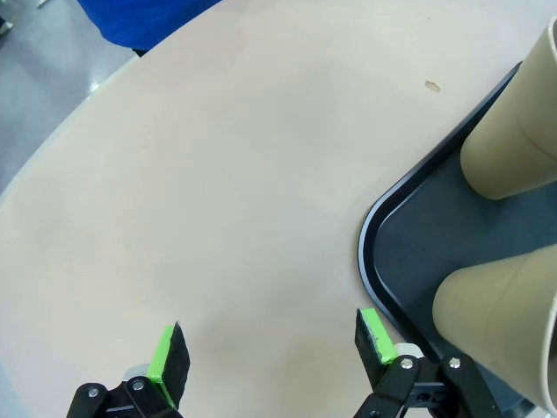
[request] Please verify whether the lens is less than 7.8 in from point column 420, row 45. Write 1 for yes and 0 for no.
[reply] 0
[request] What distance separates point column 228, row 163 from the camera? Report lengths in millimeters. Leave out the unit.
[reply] 272
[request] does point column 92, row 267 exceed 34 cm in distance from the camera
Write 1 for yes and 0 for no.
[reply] 0
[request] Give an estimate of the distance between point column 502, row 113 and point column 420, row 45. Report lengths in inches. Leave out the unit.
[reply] 5.9
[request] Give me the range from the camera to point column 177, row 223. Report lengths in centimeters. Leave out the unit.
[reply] 26.8
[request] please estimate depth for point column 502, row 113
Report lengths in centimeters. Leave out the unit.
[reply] 16.9
